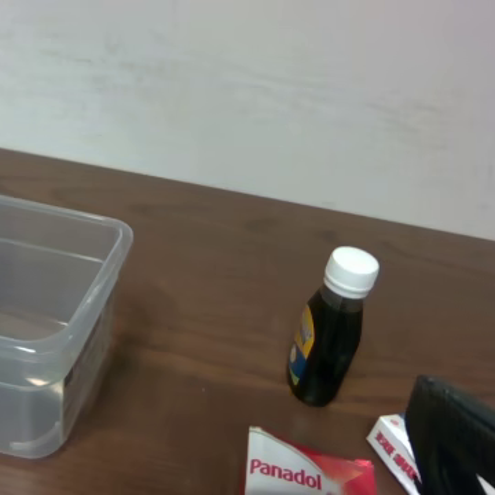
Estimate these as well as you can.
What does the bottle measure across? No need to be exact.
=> approximately 37 mm
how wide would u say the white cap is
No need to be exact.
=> approximately 29 mm
